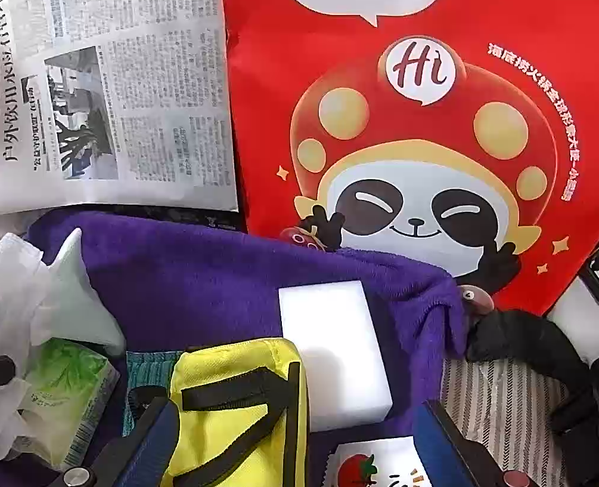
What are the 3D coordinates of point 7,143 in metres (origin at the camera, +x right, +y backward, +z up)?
(-0.246, -0.233, 0.099)

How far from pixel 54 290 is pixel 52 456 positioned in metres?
0.099

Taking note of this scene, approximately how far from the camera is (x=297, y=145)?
205 mm

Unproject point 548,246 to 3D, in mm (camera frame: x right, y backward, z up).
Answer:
(146, -181, 5)

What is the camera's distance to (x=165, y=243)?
25.7 cm

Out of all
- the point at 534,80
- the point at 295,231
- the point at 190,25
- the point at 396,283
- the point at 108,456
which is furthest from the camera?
the point at 295,231

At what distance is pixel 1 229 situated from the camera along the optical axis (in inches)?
11.72

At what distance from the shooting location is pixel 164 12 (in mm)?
170

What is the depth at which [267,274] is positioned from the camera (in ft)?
0.795

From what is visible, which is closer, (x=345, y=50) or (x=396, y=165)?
(x=345, y=50)

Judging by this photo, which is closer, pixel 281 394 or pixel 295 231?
pixel 281 394

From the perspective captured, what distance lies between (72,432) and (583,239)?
1.025 feet

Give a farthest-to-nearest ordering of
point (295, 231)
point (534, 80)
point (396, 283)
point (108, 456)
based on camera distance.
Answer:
point (295, 231), point (396, 283), point (534, 80), point (108, 456)

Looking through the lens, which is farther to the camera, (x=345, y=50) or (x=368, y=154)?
(x=368, y=154)

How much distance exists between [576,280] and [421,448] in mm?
172

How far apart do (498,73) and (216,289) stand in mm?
217

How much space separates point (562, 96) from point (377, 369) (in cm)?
16.8

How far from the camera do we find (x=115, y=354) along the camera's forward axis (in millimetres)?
206

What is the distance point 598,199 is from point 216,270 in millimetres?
247

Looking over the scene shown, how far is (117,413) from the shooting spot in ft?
0.601

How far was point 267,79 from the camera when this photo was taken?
0.185 meters

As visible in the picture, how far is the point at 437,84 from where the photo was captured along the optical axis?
155 millimetres

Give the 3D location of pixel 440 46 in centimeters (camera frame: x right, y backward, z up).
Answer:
(6.4, -14.4, 9.4)
